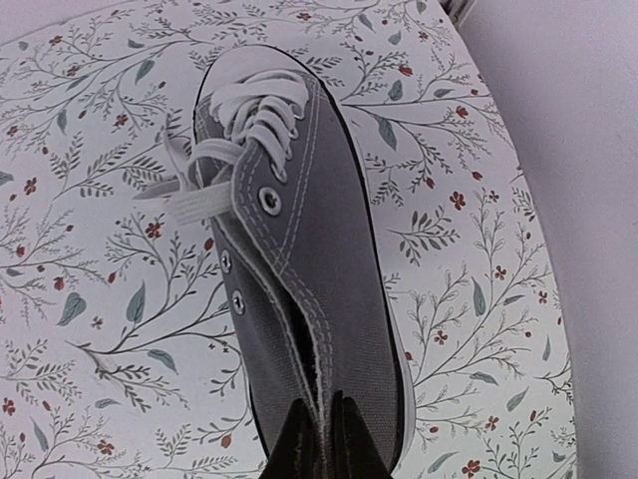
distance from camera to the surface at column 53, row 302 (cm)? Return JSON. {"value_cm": 21.5}
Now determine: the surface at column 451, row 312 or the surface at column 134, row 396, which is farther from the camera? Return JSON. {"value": "surface at column 451, row 312"}
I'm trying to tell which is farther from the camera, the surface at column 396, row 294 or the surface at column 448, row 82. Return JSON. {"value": "surface at column 448, row 82"}
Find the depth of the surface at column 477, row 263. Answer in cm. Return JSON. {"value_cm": 28.3}
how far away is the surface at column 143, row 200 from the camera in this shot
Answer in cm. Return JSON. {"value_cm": 24.9}
